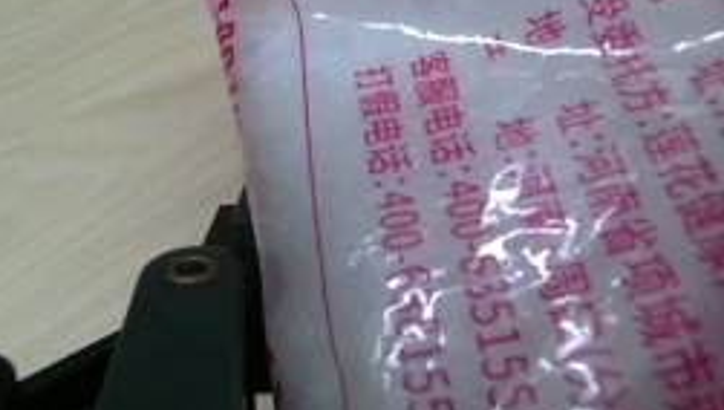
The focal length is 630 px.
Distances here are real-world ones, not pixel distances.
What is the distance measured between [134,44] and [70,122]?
3.3 cm

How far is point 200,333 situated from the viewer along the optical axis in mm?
66

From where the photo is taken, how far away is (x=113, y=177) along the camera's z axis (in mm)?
173

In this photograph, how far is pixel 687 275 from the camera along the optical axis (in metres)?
0.068

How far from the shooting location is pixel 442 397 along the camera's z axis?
0.226 ft

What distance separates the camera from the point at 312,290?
7.9 cm

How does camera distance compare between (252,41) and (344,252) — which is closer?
(344,252)

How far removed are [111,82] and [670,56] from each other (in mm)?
162

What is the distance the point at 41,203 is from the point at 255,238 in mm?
109

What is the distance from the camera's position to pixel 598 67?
8.4 cm

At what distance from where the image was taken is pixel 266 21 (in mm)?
100

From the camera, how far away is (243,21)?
104 millimetres

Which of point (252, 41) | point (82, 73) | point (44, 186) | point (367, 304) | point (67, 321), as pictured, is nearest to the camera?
point (367, 304)

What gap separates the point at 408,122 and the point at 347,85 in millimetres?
11

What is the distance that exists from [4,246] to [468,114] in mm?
135

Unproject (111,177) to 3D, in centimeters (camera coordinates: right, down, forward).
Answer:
(-6.9, -0.8, 17.3)

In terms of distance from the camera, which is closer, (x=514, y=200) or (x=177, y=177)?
(x=514, y=200)

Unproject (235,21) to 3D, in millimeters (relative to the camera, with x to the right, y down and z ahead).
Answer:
(-22, -31, 106)

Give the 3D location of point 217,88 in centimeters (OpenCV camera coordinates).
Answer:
(-4.3, -3.5, 18.7)

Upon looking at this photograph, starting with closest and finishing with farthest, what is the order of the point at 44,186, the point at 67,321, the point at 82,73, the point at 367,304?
the point at 367,304 → the point at 67,321 → the point at 44,186 → the point at 82,73

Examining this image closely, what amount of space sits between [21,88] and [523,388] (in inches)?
7.24

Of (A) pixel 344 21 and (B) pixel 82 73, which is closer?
(A) pixel 344 21

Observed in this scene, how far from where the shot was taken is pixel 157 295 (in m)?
0.072
